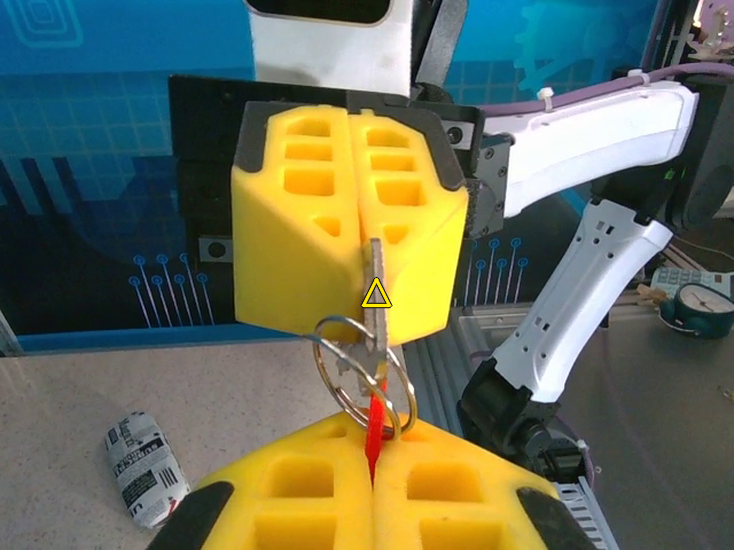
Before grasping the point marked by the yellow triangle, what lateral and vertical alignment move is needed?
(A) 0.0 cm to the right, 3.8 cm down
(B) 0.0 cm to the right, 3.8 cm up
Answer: B
